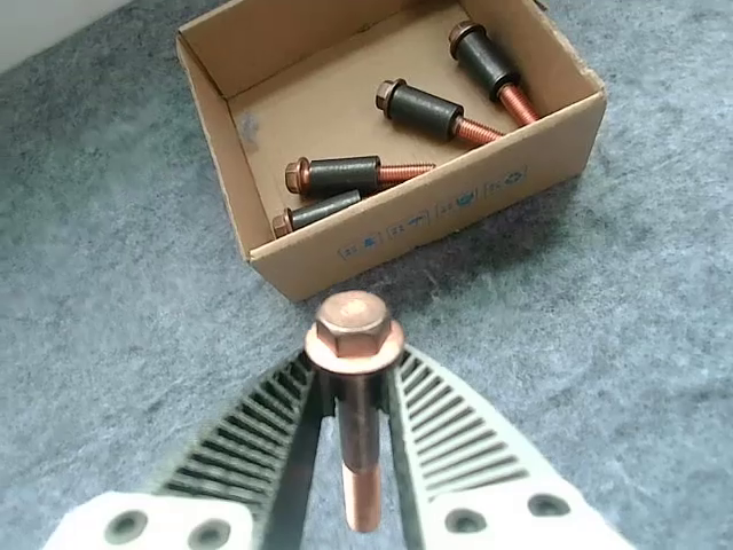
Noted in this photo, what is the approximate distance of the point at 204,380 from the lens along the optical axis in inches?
9.70

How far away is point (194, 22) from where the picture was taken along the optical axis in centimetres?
26.7

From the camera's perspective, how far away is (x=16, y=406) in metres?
0.266

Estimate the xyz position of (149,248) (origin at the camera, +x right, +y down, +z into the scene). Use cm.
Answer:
(-12.0, -1.5, 28.7)

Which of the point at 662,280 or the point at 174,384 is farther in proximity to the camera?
the point at 174,384

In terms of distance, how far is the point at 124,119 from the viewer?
13.07 inches

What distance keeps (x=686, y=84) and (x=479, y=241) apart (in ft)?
0.416

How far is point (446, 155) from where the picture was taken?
26.2 centimetres

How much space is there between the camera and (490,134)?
0.815 feet

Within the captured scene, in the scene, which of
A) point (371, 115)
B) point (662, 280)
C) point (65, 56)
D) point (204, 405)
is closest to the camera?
point (662, 280)

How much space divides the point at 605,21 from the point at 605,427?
210mm

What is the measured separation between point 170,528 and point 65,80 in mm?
382

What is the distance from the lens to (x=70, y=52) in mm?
372

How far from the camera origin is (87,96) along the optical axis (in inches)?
13.73

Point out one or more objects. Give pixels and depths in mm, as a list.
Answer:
- copper bolt [361,460]: 130 mm

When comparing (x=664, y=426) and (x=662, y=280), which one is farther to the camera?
(x=662, y=280)

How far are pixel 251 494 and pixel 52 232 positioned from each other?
0.945 ft

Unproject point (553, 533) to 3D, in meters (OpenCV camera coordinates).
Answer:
(0.025, 0.035, 0.071)
